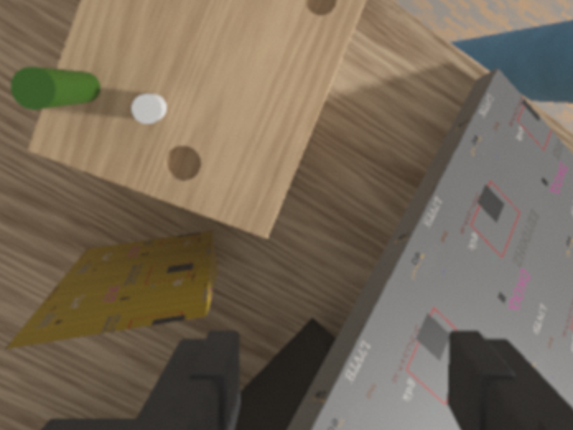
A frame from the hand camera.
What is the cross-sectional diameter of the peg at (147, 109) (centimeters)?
1

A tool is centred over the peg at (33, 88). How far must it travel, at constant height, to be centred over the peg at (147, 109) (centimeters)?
3

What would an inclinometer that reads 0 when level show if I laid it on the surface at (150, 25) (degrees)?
0

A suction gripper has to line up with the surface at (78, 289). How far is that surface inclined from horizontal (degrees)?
90

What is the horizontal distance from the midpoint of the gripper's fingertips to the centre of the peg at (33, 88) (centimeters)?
10

